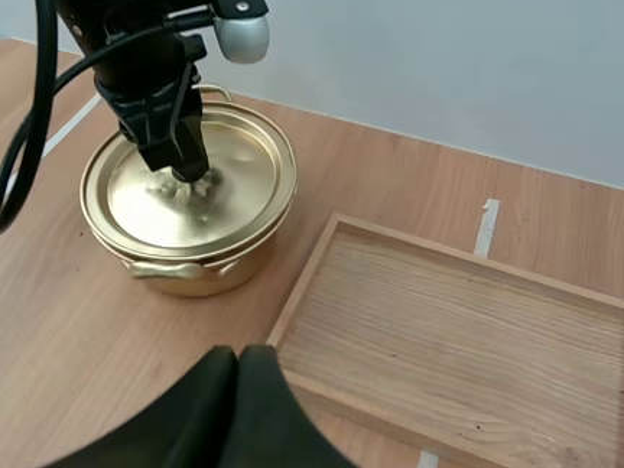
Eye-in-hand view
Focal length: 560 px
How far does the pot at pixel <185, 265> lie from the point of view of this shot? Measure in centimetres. 39.8 cm
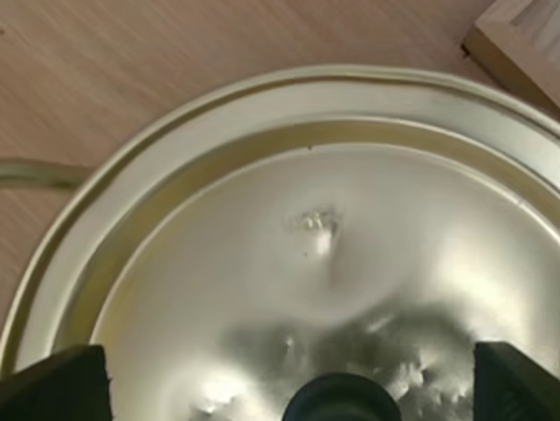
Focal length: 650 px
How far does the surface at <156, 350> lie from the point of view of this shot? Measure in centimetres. 16.1 cm
